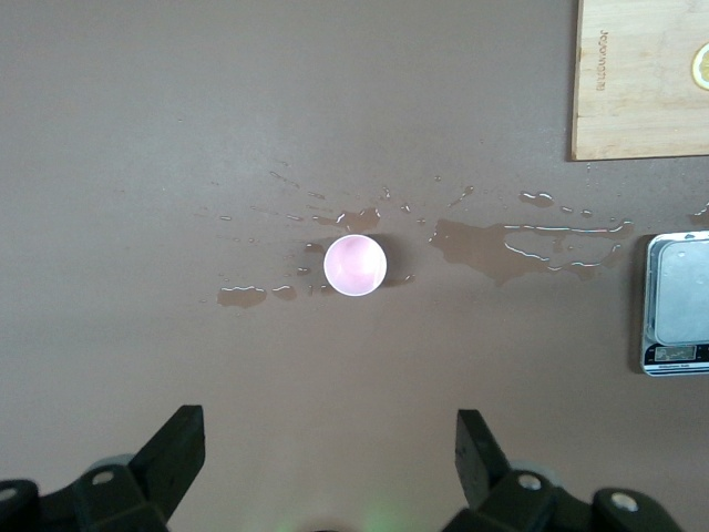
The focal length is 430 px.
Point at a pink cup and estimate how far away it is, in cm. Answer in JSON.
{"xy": [356, 267], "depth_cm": 55.0}
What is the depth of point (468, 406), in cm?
65.2
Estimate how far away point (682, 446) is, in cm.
64.9
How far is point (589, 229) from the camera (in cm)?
58.8
